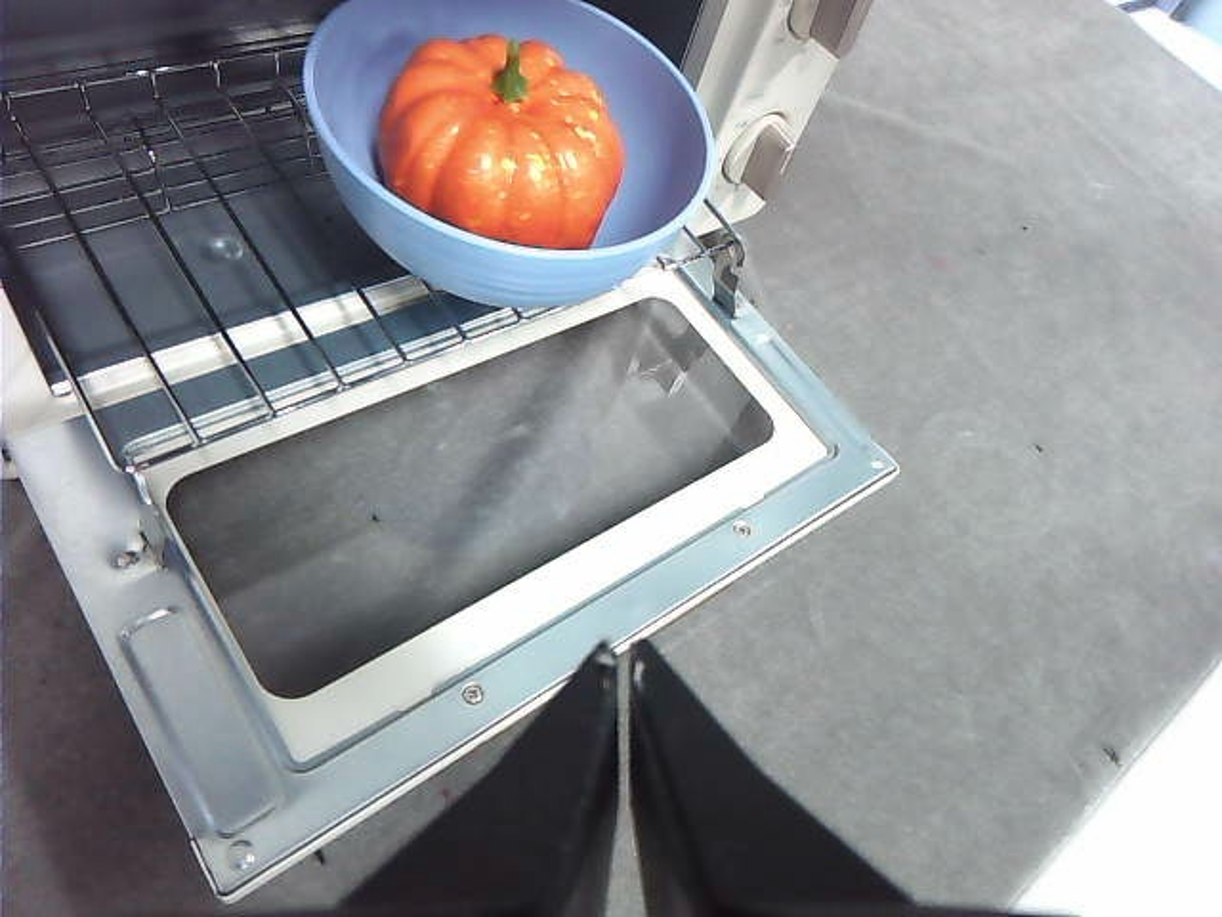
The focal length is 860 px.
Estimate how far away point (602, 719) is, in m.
0.094
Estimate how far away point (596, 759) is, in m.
0.086
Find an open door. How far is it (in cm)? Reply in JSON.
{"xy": [804, 447], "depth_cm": 36.8}
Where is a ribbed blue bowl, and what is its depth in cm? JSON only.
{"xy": [650, 117], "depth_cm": 34.3}
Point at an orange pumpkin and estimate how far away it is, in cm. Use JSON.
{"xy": [501, 144], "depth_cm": 29.0}
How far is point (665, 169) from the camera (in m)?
0.339
